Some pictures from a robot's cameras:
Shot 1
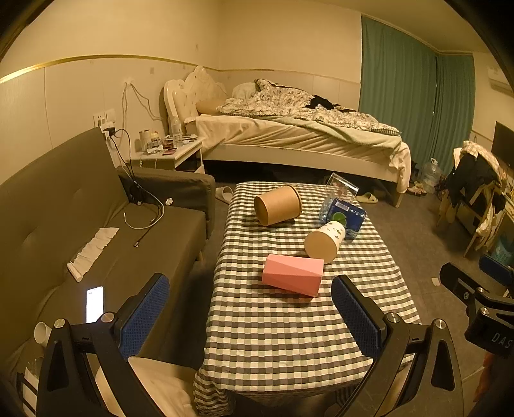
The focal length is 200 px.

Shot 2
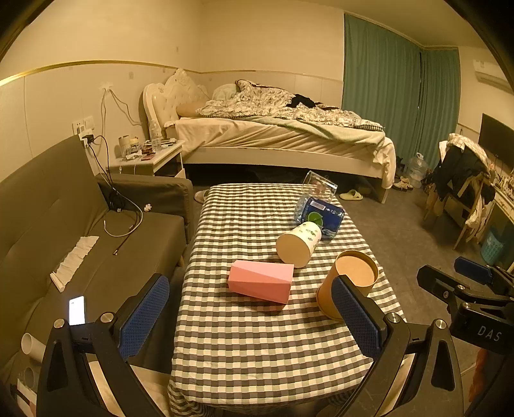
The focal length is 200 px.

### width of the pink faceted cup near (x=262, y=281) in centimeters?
5.6

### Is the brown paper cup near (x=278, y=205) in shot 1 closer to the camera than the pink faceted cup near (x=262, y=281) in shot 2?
no

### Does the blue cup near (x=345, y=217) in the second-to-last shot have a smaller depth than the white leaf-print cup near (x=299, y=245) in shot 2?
no

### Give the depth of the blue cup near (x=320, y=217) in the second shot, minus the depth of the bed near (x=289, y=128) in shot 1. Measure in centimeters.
-92.7

